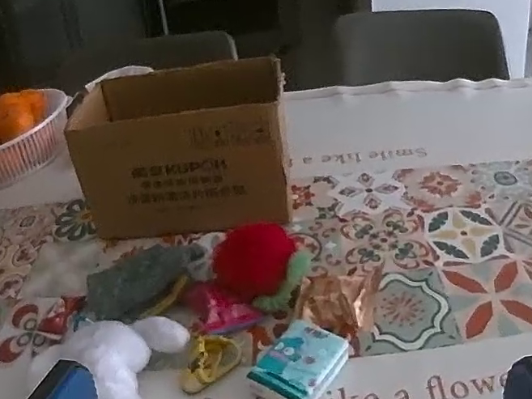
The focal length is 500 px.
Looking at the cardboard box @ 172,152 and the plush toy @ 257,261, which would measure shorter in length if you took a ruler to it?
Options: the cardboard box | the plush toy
the plush toy
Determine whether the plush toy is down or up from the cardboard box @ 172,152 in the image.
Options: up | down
down
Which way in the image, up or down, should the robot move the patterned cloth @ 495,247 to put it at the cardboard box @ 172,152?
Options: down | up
up
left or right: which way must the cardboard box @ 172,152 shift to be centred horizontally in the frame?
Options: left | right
right
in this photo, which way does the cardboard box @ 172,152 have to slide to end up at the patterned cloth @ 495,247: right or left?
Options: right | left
right
